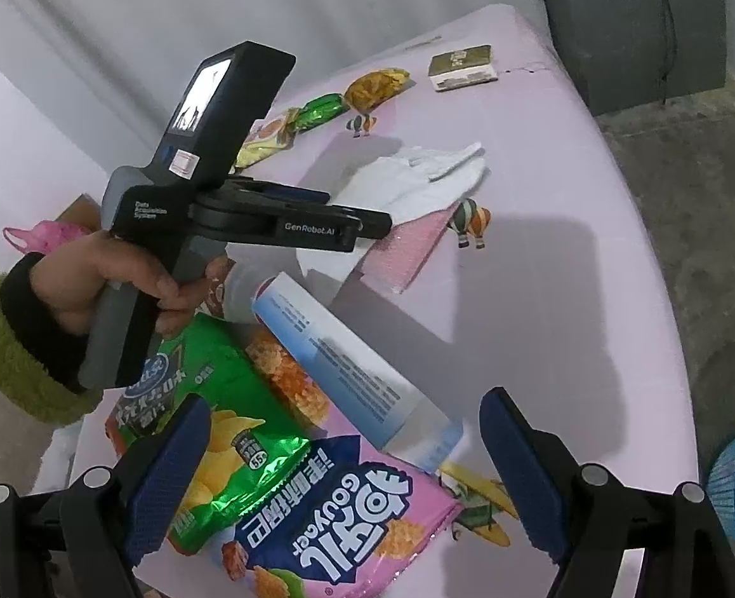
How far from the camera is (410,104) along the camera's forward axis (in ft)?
1.34

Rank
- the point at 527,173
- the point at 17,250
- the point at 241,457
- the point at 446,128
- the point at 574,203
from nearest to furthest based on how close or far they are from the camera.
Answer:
the point at 241,457, the point at 574,203, the point at 527,173, the point at 446,128, the point at 17,250

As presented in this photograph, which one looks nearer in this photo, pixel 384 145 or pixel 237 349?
pixel 237 349

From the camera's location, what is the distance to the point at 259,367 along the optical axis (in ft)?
0.93

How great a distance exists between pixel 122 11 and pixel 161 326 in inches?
46.10

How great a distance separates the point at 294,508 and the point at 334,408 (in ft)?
0.23

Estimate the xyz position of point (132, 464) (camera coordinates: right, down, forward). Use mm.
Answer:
(-55, 40, 75)

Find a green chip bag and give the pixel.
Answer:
[219,417]

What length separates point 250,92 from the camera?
169mm

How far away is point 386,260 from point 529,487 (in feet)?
0.71

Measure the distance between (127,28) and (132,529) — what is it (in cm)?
130.7

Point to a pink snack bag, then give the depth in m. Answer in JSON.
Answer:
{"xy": [339, 543], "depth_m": 0.189}

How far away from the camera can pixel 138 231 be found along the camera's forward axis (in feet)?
0.52

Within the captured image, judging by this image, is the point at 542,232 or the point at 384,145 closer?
the point at 542,232

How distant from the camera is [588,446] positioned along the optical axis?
175mm

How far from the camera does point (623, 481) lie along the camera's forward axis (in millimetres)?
156

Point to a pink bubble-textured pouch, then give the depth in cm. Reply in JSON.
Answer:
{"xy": [410, 246], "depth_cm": 27.4}

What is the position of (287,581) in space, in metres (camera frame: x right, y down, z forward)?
(-0.044, 0.167, 0.183)

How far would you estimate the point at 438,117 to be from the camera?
0.37 metres

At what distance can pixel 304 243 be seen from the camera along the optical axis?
196 millimetres
